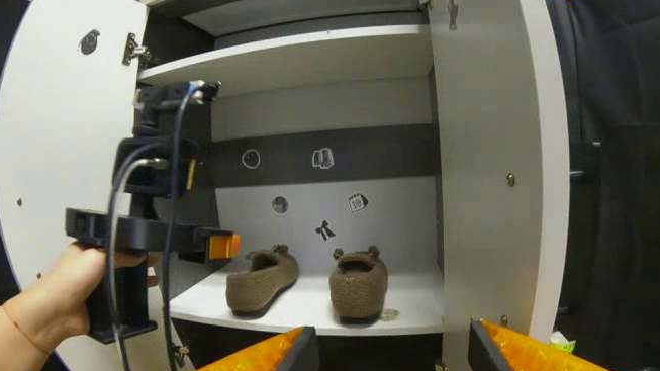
How far away does the spot at pixel (265, 71) sit from the point where this was shot? Answer in a sentence. -> In this image, the depth of the spot at pixel (265, 71) is roughly 54.9 cm.
How far into the scene is the spot at pixel (659, 249), counting from the camera? Answer in a sentence. -> Relative to the camera, the spot at pixel (659, 249) sits at a depth of 55.6 cm.
For the spot at pixel (313, 156) and the spot at pixel (465, 305), how much farther from the camera is the first? Answer in a sentence. -> Compared with the spot at pixel (465, 305), the spot at pixel (313, 156) is farther from the lens by 43.6 cm.
is the spot at pixel (160, 78) further away than 20 cm from cam
Answer yes or no. -> yes
Along the viewing direction, how far away is the spot at pixel (635, 346)? Answer in a sentence. -> The distance between the lens and the spot at pixel (635, 346) is 56.5 cm.
